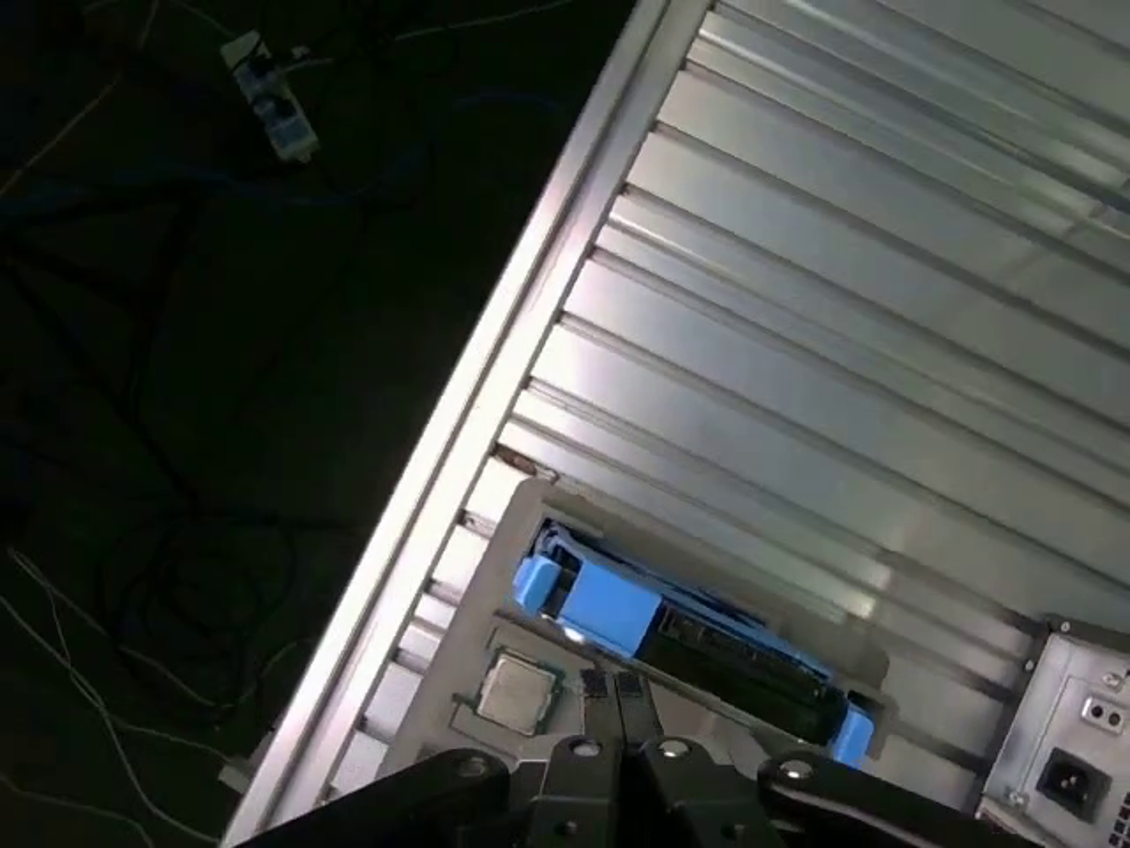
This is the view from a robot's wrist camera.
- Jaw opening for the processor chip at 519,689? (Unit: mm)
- 35 mm or so.
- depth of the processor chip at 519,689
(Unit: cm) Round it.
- 34 cm or so.
